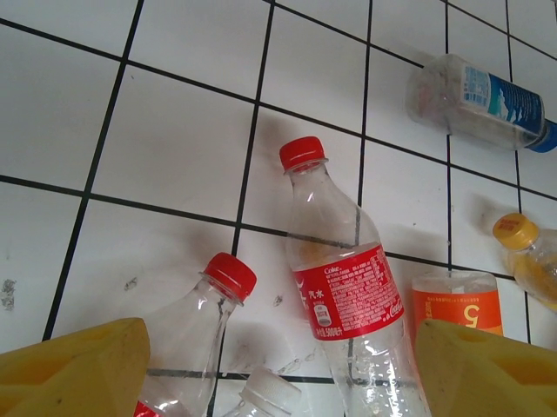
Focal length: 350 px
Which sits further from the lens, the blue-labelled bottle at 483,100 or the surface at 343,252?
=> the blue-labelled bottle at 483,100
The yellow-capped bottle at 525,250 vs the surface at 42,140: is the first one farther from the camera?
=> yes
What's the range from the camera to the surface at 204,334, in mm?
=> 222 millimetres
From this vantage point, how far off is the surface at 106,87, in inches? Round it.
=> 9 inches
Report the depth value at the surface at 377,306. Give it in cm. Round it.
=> 20 centimetres
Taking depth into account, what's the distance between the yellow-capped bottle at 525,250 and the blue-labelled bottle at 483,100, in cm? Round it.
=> 14 centimetres
